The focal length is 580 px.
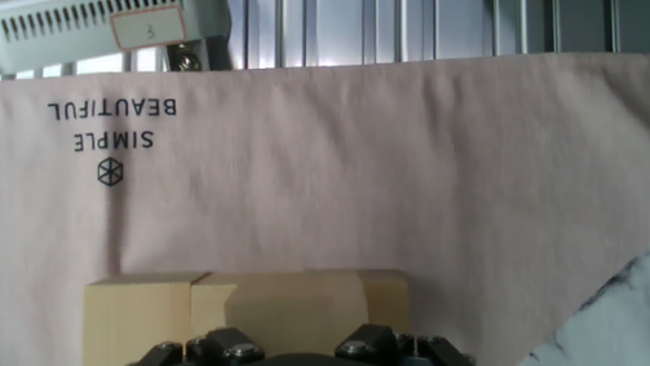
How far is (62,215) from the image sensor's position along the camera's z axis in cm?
37.5

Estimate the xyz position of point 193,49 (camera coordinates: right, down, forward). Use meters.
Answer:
(-0.085, -0.085, 0.371)

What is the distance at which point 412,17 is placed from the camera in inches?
15.43

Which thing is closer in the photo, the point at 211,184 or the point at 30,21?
the point at 30,21

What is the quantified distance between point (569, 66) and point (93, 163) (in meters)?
0.316

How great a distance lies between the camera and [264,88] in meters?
0.381

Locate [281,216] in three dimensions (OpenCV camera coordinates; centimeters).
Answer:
(-2.9, 2.2, 38.0)

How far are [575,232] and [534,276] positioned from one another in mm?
39

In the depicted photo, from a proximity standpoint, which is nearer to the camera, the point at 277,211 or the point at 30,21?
the point at 30,21

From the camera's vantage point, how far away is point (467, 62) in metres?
0.387

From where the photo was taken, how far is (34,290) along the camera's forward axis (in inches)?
14.68

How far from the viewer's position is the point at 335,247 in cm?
37.9

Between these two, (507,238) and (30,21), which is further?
(507,238)

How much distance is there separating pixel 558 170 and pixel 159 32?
28.2 centimetres

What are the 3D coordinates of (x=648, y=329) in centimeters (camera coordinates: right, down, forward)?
(20.5, 9.3, 38.0)

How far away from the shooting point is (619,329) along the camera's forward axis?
0.380 m

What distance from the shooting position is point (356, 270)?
37.6cm

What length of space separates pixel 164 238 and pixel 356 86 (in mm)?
160

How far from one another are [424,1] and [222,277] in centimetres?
22.4

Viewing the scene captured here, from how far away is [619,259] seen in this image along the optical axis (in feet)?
1.255

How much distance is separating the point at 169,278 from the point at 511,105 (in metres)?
0.243
